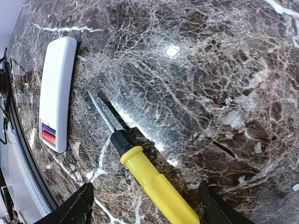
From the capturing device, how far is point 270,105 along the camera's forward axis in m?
0.07

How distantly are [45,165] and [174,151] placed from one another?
0.691 ft

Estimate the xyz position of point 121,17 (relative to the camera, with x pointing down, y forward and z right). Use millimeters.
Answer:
(-87, 128, -21)

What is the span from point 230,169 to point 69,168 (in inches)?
6.80

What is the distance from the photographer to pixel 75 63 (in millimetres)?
160

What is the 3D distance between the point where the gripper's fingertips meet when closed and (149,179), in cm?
1.0

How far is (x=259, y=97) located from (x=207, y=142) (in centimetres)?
4.3

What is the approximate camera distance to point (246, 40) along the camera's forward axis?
3.11 inches

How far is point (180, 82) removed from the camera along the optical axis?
10.3 centimetres

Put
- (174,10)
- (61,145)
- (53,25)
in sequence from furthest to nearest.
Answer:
1. (53,25)
2. (61,145)
3. (174,10)

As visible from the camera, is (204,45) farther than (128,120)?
No

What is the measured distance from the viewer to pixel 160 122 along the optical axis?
111 millimetres

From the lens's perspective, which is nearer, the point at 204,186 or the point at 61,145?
the point at 204,186

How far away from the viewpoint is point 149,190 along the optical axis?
95mm

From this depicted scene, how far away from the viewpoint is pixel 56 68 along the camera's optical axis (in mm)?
151

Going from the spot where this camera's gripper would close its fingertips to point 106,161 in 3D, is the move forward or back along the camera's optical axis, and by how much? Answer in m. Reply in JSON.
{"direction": "forward", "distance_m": 0.044}

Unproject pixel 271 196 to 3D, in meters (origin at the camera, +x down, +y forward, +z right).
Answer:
(0.054, 0.070, 0.081)

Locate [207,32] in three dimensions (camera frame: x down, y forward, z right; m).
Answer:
(-0.053, 0.092, 0.041)

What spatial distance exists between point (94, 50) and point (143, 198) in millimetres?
142

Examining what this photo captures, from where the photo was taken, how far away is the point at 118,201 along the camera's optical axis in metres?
0.13

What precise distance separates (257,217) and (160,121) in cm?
10.1

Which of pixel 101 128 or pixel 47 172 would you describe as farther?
pixel 47 172

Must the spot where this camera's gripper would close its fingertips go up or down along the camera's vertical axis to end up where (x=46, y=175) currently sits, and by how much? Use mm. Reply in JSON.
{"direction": "down", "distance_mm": 50}

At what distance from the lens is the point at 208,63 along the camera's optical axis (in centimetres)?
9.3

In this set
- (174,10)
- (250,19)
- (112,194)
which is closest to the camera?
(250,19)

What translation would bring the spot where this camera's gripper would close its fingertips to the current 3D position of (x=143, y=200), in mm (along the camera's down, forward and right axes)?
(21, 25, -2)
